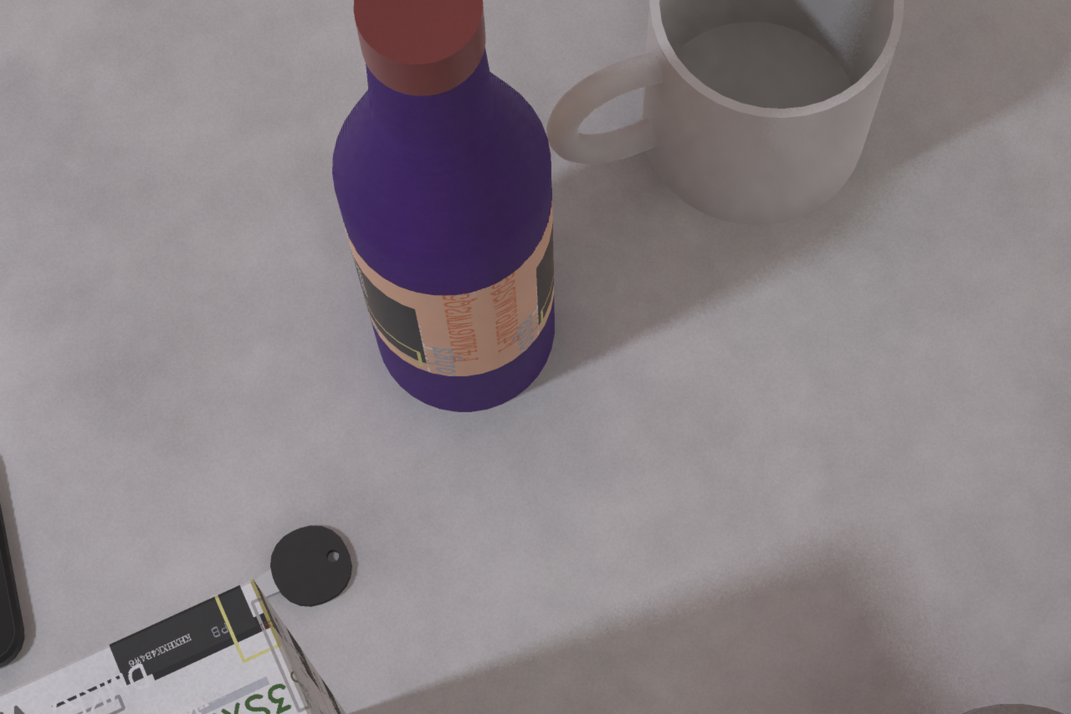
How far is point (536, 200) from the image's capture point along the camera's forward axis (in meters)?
0.568

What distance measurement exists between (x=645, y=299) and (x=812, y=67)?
0.102 m

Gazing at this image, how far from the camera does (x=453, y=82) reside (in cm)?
49.6

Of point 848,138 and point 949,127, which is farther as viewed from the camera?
point 949,127

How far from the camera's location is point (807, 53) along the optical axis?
2.399 ft

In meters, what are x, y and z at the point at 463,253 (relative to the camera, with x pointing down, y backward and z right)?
(-0.028, -0.563, -0.019)

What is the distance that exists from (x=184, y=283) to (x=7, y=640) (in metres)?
0.133

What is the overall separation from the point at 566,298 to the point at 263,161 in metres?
0.116

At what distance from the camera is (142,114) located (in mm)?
732

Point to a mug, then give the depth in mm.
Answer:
[752, 68], 730 mm

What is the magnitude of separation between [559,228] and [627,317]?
0.129 ft

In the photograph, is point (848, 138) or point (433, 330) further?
point (848, 138)

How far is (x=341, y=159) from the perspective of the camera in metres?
0.565

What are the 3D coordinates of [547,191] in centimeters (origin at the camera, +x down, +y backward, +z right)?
(-4.5, -57.3, 0.3)

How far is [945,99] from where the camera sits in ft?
2.393

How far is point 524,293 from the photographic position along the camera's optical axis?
2.012 feet

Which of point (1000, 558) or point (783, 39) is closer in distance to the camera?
point (1000, 558)

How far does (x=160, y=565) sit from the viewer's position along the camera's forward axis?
0.683m
